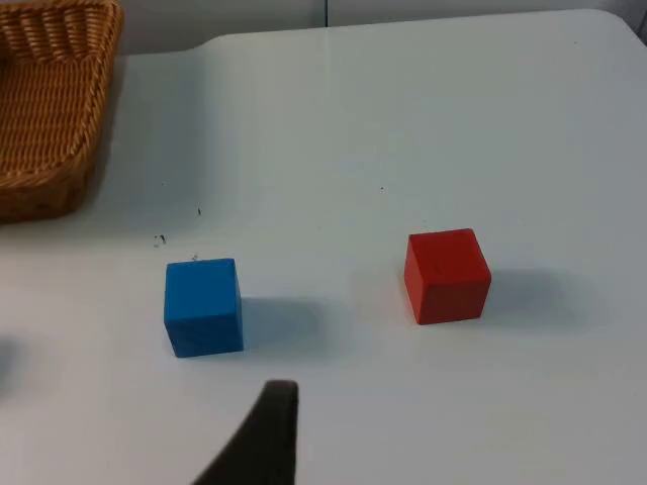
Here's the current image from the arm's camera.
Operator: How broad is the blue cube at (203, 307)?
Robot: 5.2 cm
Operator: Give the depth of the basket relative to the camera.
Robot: 65.6 cm
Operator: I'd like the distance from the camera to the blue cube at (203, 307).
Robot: 42.3 cm
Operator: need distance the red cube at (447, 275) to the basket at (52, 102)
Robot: 46.9 cm
